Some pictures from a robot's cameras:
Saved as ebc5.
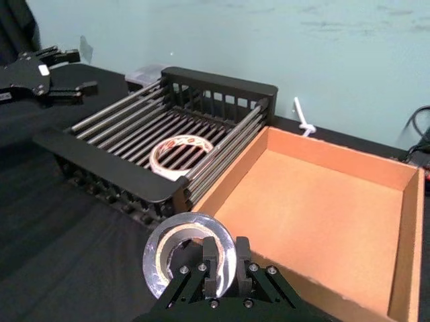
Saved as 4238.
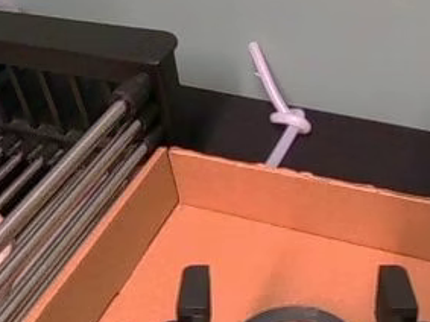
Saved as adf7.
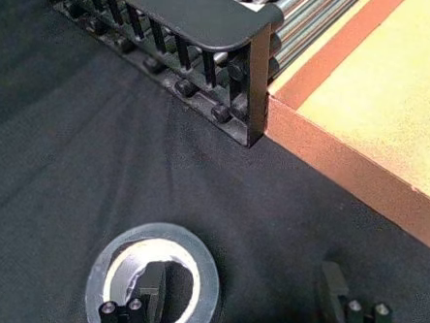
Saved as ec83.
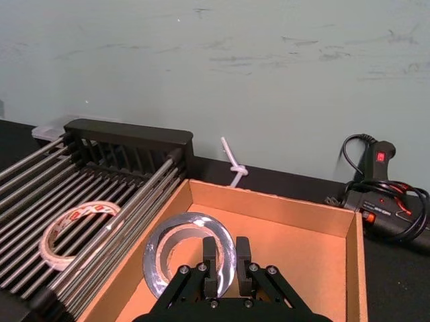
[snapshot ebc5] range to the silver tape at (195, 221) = 0.190 m
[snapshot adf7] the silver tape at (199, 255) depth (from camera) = 0.173 m
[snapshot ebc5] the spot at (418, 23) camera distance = 0.321 m
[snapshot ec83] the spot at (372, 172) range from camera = 0.291 m
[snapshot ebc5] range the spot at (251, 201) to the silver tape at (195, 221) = 0.153 m
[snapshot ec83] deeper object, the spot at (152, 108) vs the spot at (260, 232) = the spot at (152, 108)
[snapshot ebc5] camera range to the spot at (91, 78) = 0.702 m
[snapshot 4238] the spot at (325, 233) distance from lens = 0.309 m
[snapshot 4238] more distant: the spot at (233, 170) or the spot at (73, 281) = the spot at (233, 170)
